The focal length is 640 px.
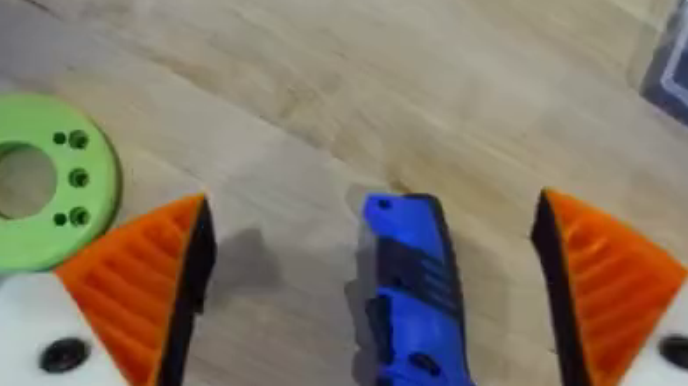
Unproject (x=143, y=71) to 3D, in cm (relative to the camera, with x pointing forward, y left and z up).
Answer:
(36.1, 11.2, 6.8)

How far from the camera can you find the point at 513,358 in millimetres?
377

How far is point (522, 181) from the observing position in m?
0.397

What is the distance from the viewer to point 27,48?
351 mm

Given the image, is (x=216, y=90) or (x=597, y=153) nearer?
(x=216, y=90)

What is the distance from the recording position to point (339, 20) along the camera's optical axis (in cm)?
39.0

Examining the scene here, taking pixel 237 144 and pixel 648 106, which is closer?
pixel 237 144

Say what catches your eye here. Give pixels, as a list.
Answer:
- screwdriver [415, 351]

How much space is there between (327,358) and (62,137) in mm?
182

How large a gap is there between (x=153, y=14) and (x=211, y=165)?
9.3 centimetres

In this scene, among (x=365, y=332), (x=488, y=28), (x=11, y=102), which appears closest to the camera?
(x=11, y=102)

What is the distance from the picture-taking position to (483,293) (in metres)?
0.380

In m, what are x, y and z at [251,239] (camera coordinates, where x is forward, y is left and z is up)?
(0.359, 0.051, -0.026)

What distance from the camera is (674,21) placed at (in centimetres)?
43.8

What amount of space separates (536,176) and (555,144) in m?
0.026

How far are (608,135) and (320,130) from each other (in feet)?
0.625

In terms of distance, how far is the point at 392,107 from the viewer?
38.8 cm

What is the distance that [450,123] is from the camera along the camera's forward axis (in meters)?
0.393
